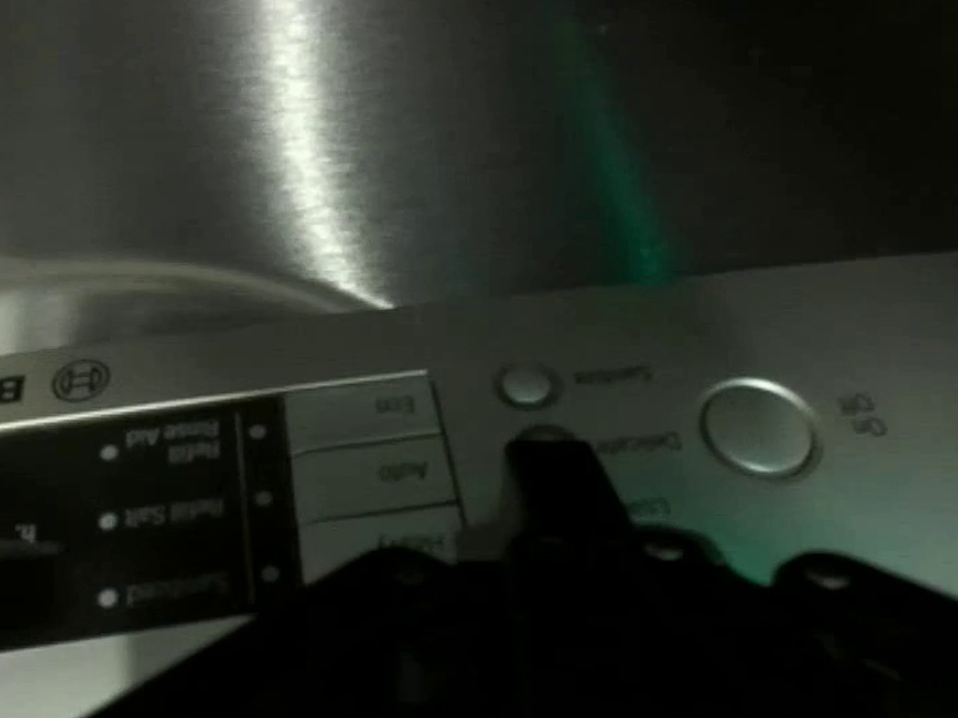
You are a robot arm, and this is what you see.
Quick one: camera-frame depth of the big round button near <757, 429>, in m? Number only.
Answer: 0.188
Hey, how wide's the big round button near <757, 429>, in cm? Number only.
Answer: 2.1
